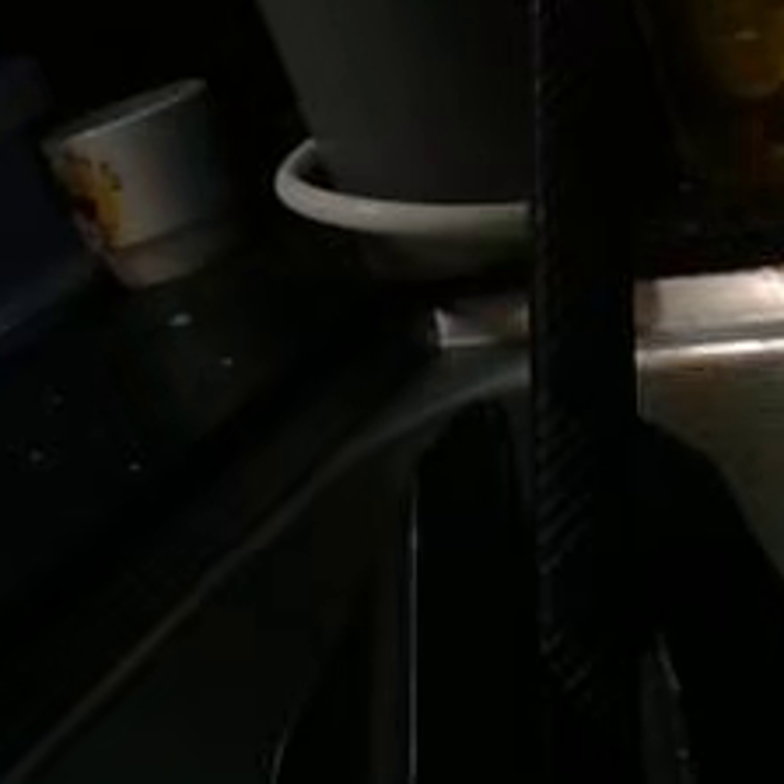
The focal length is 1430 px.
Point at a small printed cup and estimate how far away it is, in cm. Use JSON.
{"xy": [138, 166], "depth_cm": 65.6}
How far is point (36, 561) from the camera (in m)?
0.410
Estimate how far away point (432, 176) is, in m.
0.522
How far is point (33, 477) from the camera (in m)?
0.483
